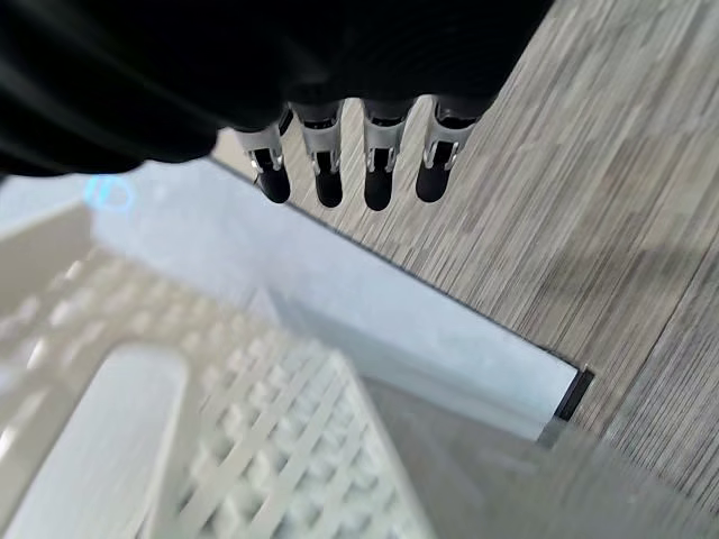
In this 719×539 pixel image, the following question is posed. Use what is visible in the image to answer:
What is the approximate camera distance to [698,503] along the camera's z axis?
578mm

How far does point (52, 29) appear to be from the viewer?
0.188 feet

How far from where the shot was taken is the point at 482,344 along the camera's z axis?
0.610 meters

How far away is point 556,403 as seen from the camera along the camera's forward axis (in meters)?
0.658

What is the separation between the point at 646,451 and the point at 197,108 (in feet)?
2.999

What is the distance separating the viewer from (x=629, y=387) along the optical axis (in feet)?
2.367

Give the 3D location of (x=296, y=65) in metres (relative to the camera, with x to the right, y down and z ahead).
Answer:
(-0.006, -0.031, 0.050)

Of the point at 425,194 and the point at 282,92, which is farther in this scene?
the point at 425,194

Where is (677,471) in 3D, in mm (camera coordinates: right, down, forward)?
(590, 325, 615)

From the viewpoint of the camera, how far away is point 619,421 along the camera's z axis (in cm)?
71.3

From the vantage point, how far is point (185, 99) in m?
0.050

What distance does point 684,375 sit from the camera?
658 mm

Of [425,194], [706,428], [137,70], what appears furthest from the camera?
[706,428]

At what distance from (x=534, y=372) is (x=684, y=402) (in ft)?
0.939

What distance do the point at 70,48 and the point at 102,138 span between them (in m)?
0.021

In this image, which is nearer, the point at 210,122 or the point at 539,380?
the point at 210,122

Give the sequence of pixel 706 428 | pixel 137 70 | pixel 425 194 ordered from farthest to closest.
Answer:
pixel 706 428 → pixel 425 194 → pixel 137 70

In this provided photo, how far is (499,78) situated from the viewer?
0.198ft

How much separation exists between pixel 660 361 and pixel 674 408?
3.56 inches

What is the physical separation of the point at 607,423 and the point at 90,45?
37.17 inches

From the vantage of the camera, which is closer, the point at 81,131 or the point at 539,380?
the point at 81,131

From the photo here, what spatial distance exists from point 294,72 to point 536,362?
711 mm

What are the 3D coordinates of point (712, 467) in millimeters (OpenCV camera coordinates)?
(621, 304, 580)
